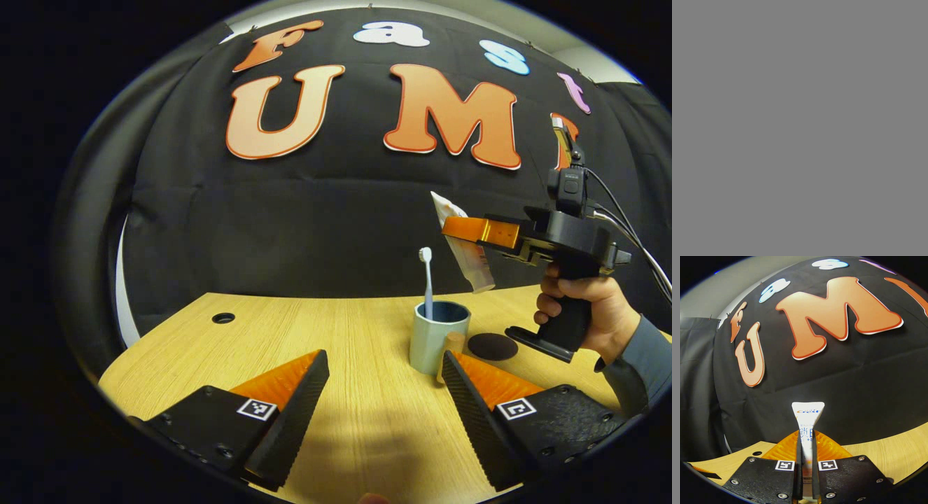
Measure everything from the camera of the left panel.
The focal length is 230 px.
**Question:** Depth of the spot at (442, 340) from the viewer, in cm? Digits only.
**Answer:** 24.2

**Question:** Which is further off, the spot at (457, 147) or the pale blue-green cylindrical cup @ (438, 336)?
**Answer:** spot at (457, 147)

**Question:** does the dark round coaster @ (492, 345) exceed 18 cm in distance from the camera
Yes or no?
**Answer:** yes

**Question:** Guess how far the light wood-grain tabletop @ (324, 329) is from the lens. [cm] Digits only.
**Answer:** 42.0

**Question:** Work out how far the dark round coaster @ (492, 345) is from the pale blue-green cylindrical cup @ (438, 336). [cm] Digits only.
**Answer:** 16.8

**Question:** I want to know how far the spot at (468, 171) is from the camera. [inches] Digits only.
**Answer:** 17.2

